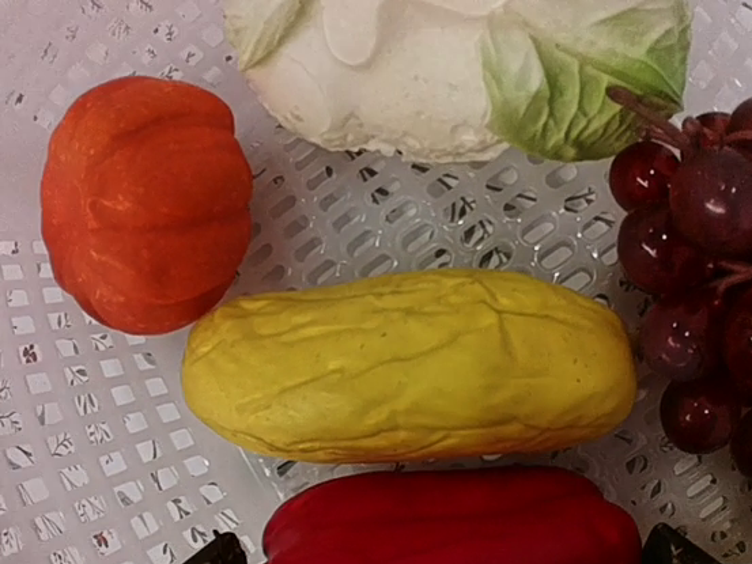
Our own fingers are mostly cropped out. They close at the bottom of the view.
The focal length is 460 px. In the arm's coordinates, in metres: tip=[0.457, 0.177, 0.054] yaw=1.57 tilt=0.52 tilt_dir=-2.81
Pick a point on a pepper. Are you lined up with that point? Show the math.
Pepper: pixel (509, 557)
Spot straight below the gripper: (443, 560)
Error right in the image ≈ 0.015 m
Error up in the image ≈ 0.008 m
Image right, in the arm's axes = (cos(yaw), sin(yaw)) = (cos(1.57), sin(1.57)) = (0.001, 1.000)
Image up, in the arm's axes = (-sin(yaw), cos(yaw)) = (-1.000, 0.001)
Move = error right · image right + error up · image up = 0.015 · (0.001, 1.000) + 0.008 · (-1.000, 0.001) = (-0.008, 0.015) m
Goal = tip + move = (0.457, 0.177) + (-0.008, 0.015) = (0.449, 0.192) m
Length of the move = √((-0.008)² + 0.015²) = 0.017 m
Lined up (within 0.02 m)? 0.017 < 0.02, so yes
